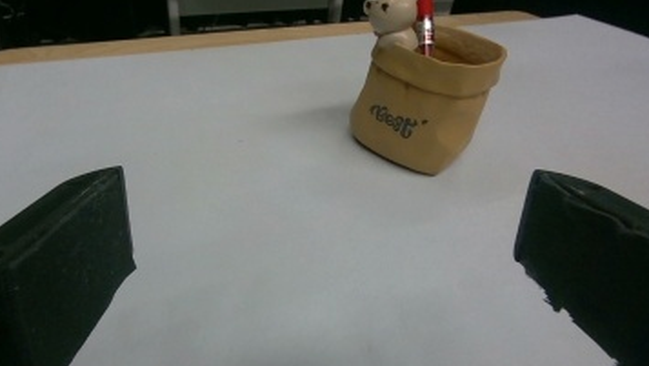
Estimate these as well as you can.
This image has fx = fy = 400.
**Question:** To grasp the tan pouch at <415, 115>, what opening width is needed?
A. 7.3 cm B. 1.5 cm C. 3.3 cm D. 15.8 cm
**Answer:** A

